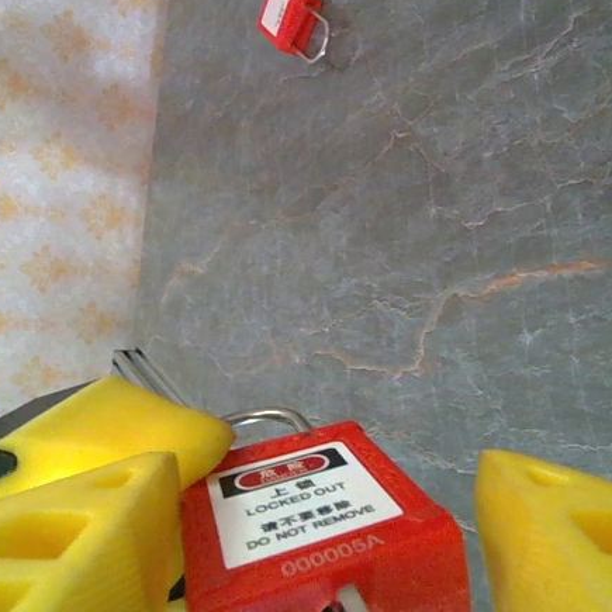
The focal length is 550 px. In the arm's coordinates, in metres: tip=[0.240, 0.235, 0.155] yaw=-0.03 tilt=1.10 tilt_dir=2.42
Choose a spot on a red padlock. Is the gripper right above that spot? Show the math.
Red padlock: pixel (321, 535)
Where the gripper would land: (332, 476)
Gap right in the picture ≈ 0.007 m
Gap up in the picture ≈ -0.007 m
Picture right, in the arm's axes = (cos(yaw), sin(yaw)) = (cos(-0.03), sin(-0.03)) = (1.000, -0.030)
Picture up, in the arm's axes = (-sin(yaw), cos(yaw)) = (0.030, 1.000)
Move = gap right × picture right + gap up × picture up = 0.007 × (1.000, -0.030) + (-0.007) × (0.030, 1.000) = (0.007, -0.007) m
Goal = tip + move = (0.240, 0.235) + (0.007, -0.007) = (0.247, 0.228) m
Distance to move = √(0.007² + (-0.007)²) = 0.010 m
Lined up (within 0.02 m)? 0.010 < 0.02, so yes
